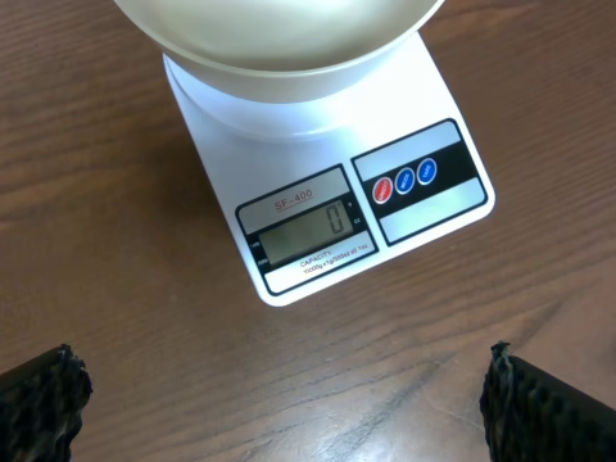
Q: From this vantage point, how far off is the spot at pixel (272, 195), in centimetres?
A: Somewhere near 23.7 centimetres.
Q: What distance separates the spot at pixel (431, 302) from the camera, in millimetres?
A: The camera is 253 millimetres from the spot at pixel (431, 302).
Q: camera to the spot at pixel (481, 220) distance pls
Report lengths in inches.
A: Maybe 10.4 inches.
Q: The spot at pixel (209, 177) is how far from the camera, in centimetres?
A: 23.6 centimetres.
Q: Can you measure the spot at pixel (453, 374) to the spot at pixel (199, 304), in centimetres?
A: Roughly 15.5 centimetres in a straight line.
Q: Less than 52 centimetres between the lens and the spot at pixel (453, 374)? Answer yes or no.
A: Yes
